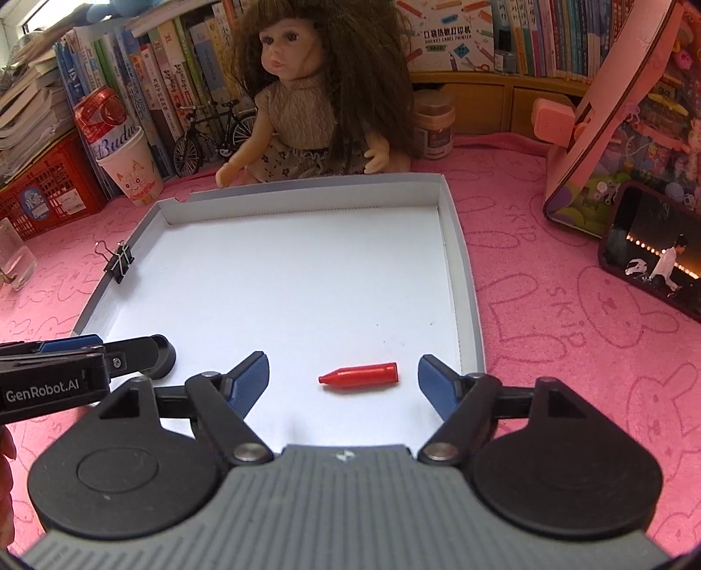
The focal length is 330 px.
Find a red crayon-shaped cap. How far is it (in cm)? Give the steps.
Position in the image: (360, 375)
Opposite edges: (319, 381), (397, 372)
Apparent span = sqrt((397 - 319)^2 + (381 - 372)^2) = 79 px
Real span: about 4.6 cm
Distance from the camera = focal length * real span / apparent span = 330 * 4.6 / 79 = 19.2 cm
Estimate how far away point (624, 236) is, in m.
0.193
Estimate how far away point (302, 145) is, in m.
0.326
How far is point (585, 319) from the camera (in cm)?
19.1
